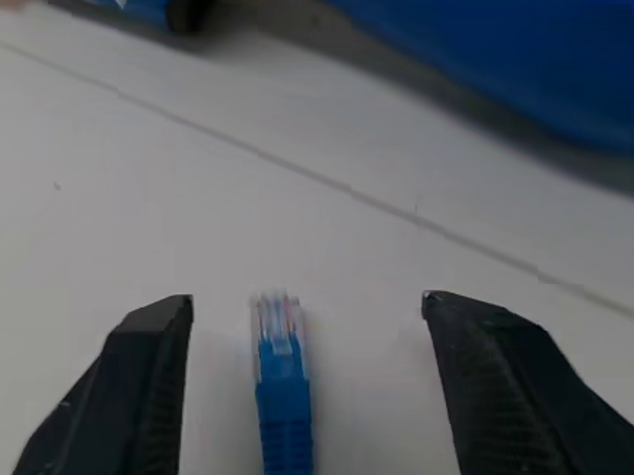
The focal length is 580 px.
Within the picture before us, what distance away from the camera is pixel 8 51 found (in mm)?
192

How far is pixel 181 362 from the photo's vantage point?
8.8 cm

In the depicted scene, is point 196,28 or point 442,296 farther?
point 196,28

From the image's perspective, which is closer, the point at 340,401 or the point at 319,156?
the point at 340,401

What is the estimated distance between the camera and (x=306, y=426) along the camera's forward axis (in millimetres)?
107

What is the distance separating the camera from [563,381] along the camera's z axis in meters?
0.07

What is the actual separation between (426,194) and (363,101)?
0.04 metres

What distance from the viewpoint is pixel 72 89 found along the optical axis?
0.18 metres

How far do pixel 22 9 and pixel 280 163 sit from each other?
0.12 metres

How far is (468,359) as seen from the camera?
0.275 ft

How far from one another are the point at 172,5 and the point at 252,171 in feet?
0.19

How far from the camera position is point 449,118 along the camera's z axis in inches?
7.15

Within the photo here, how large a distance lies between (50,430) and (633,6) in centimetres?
12.9

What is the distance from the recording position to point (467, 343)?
0.09 meters

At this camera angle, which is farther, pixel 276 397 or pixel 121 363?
pixel 276 397

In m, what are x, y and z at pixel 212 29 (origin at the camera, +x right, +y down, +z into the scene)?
(-0.037, -0.073, 0.203)

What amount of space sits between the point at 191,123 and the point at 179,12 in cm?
3.4

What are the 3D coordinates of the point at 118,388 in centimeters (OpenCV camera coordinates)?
(-2.4, 1.8, 6.7)

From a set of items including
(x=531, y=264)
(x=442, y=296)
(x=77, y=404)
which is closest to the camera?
(x=77, y=404)

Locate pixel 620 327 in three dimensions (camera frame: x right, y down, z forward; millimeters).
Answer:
(69, 21, 138)

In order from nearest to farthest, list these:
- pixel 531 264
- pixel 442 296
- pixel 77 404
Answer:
1. pixel 77 404
2. pixel 442 296
3. pixel 531 264

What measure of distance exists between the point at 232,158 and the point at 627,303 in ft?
0.35

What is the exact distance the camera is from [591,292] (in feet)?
0.47
